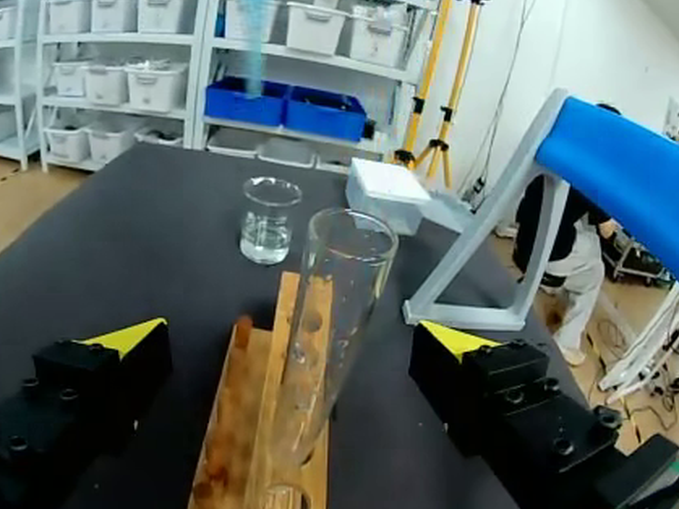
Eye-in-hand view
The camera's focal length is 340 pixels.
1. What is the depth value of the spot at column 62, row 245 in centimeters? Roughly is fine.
30 centimetres
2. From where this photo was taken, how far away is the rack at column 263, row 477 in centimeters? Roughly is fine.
13 centimetres
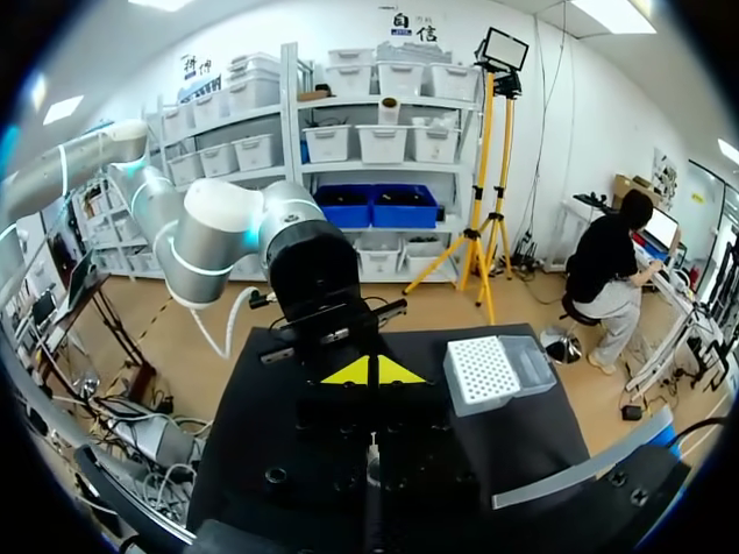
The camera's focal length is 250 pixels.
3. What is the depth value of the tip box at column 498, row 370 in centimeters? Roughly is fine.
35 centimetres
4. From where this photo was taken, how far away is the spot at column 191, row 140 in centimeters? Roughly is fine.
158 centimetres
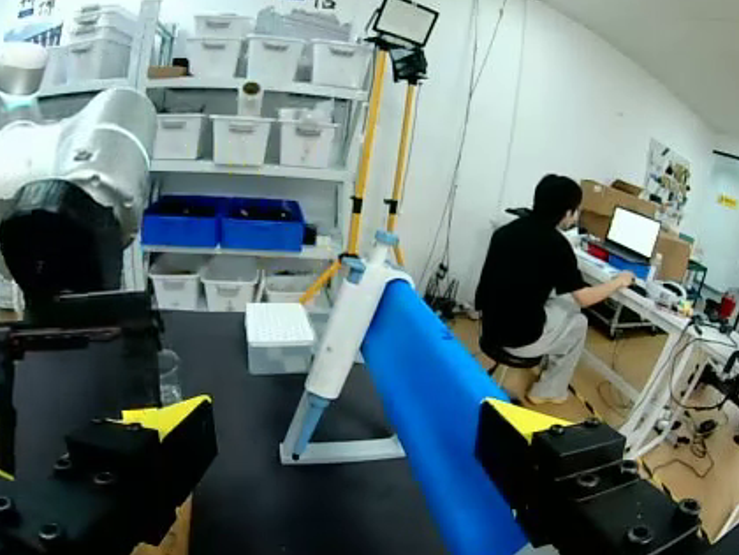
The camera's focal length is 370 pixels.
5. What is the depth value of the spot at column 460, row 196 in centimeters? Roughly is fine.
260 centimetres
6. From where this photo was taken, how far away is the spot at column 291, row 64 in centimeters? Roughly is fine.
157 centimetres
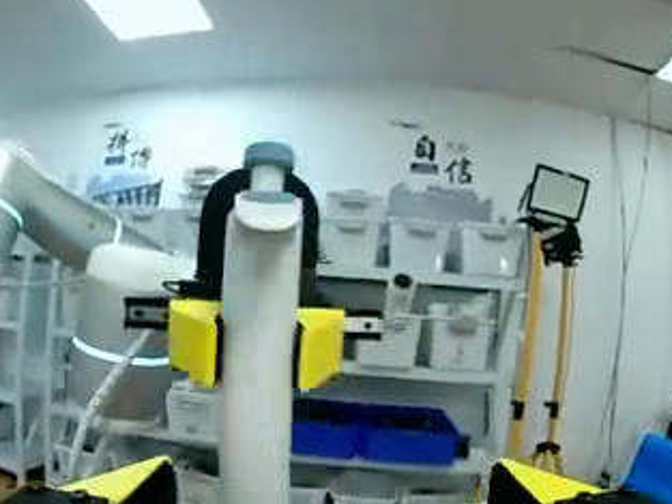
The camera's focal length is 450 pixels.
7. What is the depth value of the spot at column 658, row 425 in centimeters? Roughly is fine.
219 centimetres
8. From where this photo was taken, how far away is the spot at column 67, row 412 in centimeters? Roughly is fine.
197 centimetres
